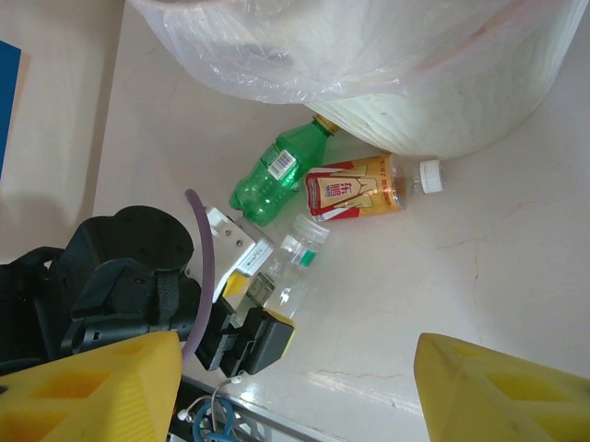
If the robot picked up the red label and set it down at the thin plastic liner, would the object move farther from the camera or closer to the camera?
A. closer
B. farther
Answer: A
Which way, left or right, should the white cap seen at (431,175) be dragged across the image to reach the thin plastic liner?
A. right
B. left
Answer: B
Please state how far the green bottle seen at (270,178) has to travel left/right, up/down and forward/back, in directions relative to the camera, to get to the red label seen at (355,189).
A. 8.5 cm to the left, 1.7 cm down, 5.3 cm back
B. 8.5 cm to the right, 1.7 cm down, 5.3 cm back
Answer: B
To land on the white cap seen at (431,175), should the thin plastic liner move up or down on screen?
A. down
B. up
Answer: A
